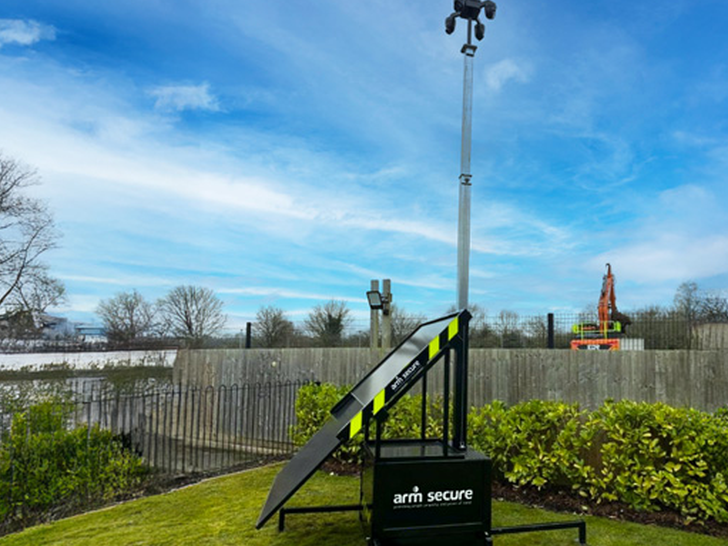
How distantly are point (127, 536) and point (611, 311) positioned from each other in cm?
1682

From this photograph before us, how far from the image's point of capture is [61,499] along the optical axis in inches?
243

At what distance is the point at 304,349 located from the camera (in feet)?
41.5

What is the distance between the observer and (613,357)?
10178 millimetres

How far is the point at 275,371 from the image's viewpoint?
43.2ft

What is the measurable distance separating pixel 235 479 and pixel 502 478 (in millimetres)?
3196

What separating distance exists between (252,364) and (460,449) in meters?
10.1

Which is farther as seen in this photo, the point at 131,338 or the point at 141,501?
the point at 131,338

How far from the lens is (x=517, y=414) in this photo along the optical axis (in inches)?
221

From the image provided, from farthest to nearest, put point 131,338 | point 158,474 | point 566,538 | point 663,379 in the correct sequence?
1. point 131,338
2. point 663,379
3. point 158,474
4. point 566,538

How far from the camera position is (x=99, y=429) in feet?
22.7

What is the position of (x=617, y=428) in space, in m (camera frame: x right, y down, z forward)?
(2.20, 1.37, 5.12)

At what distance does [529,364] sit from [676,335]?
357 centimetres

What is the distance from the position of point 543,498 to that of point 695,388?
18.7 ft

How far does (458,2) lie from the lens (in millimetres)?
4778

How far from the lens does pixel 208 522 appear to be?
494 centimetres

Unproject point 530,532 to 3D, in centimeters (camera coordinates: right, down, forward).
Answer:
(129, 204, 454)

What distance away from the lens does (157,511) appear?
5429 millimetres

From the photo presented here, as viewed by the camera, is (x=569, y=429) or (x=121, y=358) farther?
(x=121, y=358)

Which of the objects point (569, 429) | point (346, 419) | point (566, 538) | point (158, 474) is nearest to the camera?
point (346, 419)

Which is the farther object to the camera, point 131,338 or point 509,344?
point 131,338

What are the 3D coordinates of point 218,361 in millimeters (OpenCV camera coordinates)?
(-3754, 2263, 14124)

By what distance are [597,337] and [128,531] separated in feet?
38.5
